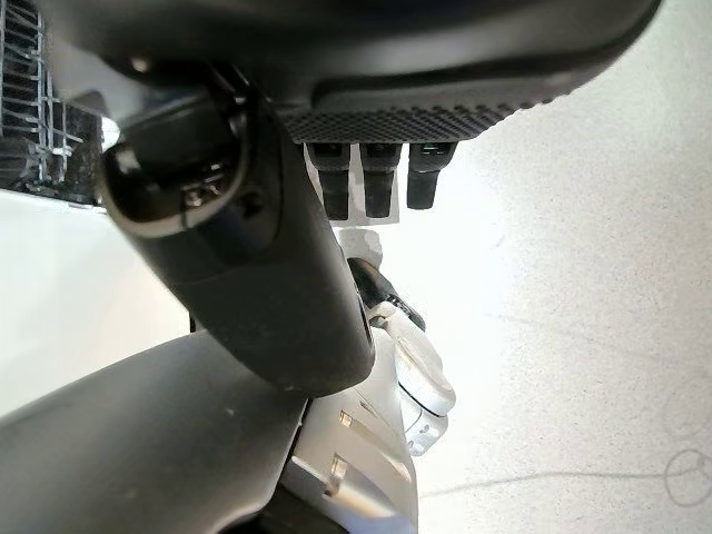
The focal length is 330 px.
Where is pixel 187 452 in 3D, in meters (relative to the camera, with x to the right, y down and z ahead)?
(-0.035, 0.036, 0.070)

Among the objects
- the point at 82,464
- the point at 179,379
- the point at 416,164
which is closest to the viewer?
the point at 82,464

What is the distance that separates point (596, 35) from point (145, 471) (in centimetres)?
10.0

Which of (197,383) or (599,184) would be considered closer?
(197,383)

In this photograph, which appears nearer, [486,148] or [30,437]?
[30,437]

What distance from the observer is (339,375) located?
0.091m

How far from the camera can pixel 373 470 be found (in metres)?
0.108

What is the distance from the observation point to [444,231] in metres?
0.610

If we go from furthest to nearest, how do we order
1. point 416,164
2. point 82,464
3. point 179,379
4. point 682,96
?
point 682,96, point 416,164, point 179,379, point 82,464

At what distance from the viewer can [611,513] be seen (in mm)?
592

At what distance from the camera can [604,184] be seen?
0.579 m

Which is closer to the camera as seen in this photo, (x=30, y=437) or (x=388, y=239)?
(x=30, y=437)

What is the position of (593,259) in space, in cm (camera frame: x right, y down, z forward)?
(41.1, -3.2, 58.4)

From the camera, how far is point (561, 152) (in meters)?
0.586

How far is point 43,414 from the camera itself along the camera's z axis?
0.072 metres

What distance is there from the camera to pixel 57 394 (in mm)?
78

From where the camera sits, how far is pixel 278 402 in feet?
0.300

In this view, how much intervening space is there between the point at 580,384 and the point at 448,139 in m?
0.666

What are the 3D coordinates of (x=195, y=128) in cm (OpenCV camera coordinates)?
(-2.2, -2.1, 4.6)

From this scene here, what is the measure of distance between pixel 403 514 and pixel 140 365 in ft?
0.289

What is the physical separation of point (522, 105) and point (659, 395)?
75.0cm

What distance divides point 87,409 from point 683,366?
31.58 inches

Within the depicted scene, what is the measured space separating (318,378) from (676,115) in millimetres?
793
